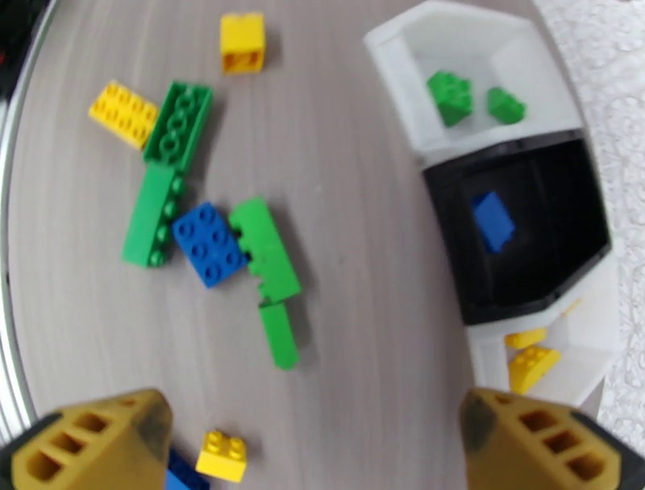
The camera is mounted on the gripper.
Is the blue brick at column 208, row 242 inside a full-height crop that spans from the image's left edge to the gripper?

yes

If the black bin at column 517, row 147 were pushed to the right in the image, would it end up nearer the photo's centre?

no

Would it be wrong to say the blue brick at column 208, row 242 is in the right half of the picture?

yes

